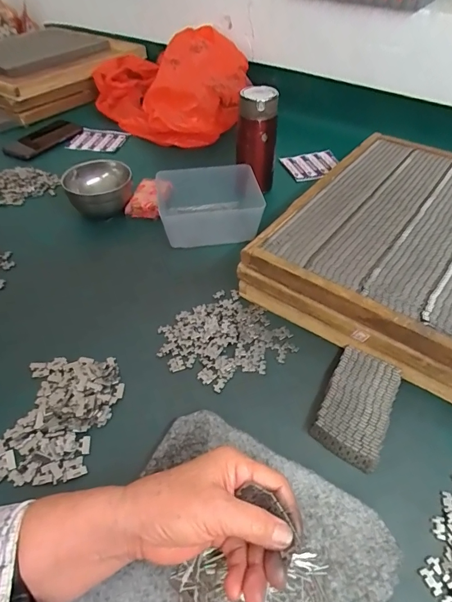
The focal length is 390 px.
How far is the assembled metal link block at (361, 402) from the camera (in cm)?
40.0
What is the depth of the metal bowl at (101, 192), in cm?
65.2
